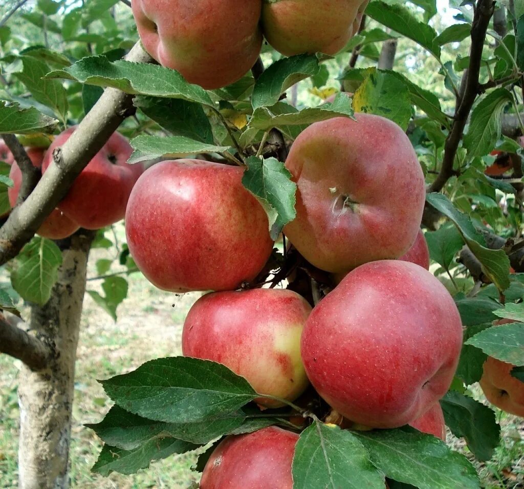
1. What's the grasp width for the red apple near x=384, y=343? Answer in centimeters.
Approx. 8.3 cm
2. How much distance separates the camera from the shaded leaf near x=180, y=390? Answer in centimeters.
Approx. 41.2 cm
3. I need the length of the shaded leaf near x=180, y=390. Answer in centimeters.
Approx. 7.8 cm
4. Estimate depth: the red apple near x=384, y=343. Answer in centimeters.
Approx. 39.0 cm
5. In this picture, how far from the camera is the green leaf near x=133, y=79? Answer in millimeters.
Approx. 403 mm
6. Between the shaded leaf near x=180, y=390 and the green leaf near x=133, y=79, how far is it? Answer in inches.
Approx. 6.3 in
